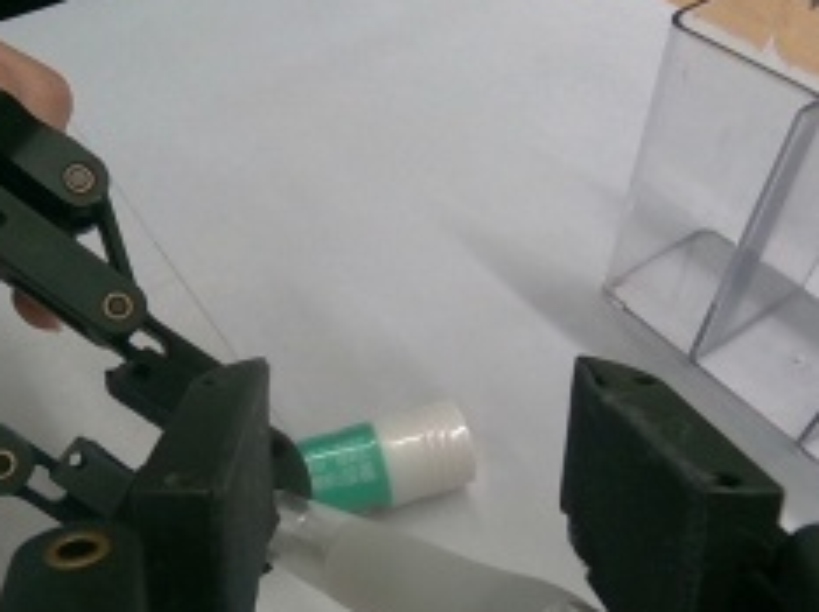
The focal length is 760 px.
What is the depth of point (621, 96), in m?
0.348
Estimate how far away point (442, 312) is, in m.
0.272
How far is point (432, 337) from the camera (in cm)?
26.6
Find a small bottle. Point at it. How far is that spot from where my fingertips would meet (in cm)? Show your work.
Where the fingertips would meet: at (412, 420), depth ≈ 11.2 cm
Small bottle: at (393, 459), depth ≈ 20.9 cm
Ahead = object depth - fingertip depth = 20.9 - 11.2 = 9.7 cm
Right of the fingertips ≈ 0.3 cm
Down from the fingertips ≈ 1.6 cm
Straight-line distance = √(ahead² + right² + down²) = √(9.7² + 0.3² + 1.6²) = 9.8 cm
